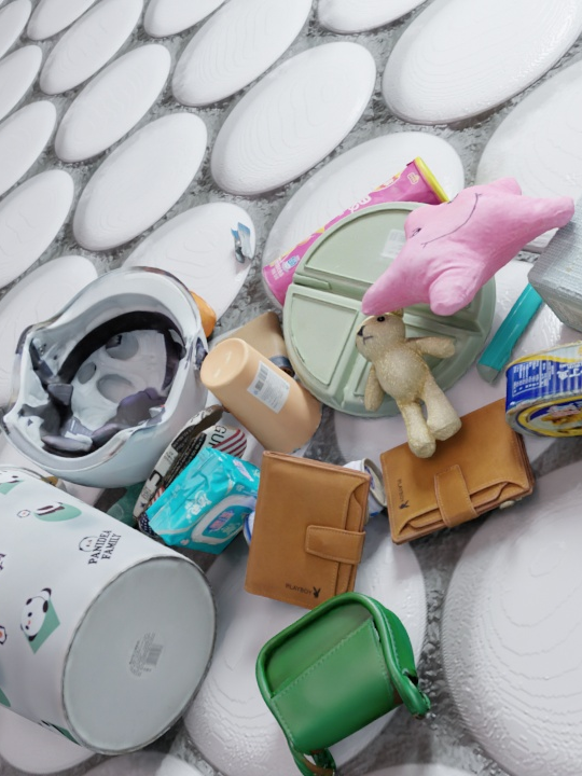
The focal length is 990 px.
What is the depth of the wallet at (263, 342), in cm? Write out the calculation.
Edge pixels: (214, 340), (294, 373)
Real span ≈ 9.7 cm
Apparent span = √((294 - 214)² + (373 - 340)²) = 87 px
Depth = focal length × real span / apparent span = 990 × 9.7 / 87 = 110.4 cm
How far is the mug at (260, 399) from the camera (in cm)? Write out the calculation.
Edge pixels: (213, 347), (307, 442)
Real span ≈ 13.5 cm
Apparent span = √((307 - 213)² + (442 - 347)²) = 134 px
Depth = focal length × real span / apparent span = 990 × 13.5 / 134 = 99.7 cm
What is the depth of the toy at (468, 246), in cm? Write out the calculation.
Edge pixels: (363, 313), (519, 186)
Real span ≈ 18.3 cm
Apparent span = √((519 - 363)² + (313 - 186)²) = 201 px
Depth = focal length × real span / apparent span = 990 × 18.3 / 201 = 90.1 cm
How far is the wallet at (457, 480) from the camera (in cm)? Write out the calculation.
Edge pixels: (387, 502), (525, 447)
Real span ≈ 13.1 cm
Apparent span = √((525 - 387)² + (502 - 447)²) = 149 px
Depth = focal length × real span / apparent span = 990 × 13.1 / 149 = 87.0 cm
